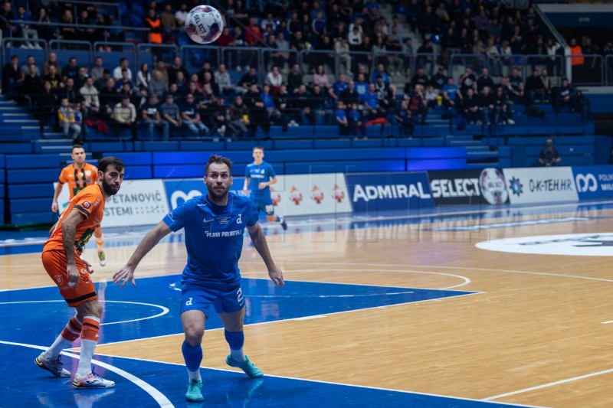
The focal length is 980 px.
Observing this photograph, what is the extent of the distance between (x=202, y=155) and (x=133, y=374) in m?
19.4

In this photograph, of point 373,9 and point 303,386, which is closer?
point 303,386

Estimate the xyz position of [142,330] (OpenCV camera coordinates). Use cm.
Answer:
(-181, 139, 1073)

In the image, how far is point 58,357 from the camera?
842 centimetres

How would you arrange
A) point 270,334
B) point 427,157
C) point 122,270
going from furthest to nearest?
point 427,157 → point 270,334 → point 122,270

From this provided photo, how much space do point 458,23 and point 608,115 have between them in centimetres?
747

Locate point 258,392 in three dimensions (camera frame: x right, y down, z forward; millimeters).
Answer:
(-375, 1476, 7637)

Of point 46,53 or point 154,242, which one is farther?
point 46,53

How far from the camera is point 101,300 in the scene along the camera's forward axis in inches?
523

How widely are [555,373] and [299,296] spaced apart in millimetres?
5669

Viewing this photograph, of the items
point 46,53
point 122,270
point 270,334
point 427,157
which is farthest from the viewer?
point 427,157

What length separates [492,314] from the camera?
11375mm

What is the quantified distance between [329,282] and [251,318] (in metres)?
3.52

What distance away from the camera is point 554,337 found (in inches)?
386

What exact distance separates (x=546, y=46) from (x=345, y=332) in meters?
31.2

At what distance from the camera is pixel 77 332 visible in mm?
8438

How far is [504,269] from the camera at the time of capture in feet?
51.8

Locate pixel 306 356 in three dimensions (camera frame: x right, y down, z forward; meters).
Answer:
(0.00, 1.42, 9.07)

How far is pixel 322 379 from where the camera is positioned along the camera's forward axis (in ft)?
26.5

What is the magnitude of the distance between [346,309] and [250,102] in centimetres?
1759

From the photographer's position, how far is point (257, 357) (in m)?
9.11

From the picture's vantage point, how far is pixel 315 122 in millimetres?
30594

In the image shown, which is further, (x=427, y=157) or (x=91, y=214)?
(x=427, y=157)
